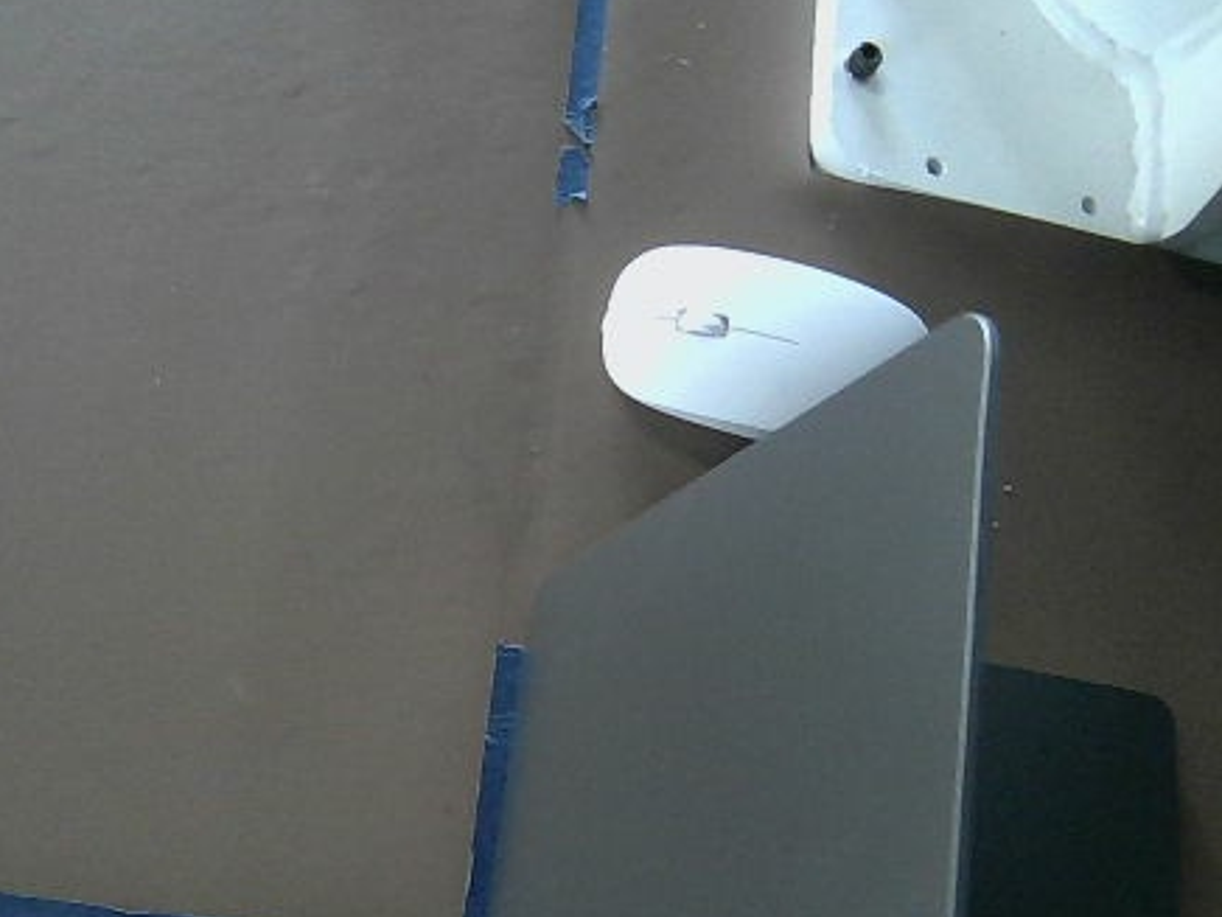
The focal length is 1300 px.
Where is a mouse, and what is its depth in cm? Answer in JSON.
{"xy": [727, 340], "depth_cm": 39.1}
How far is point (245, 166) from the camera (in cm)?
39.4
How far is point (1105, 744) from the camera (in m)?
0.405
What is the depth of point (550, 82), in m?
0.423
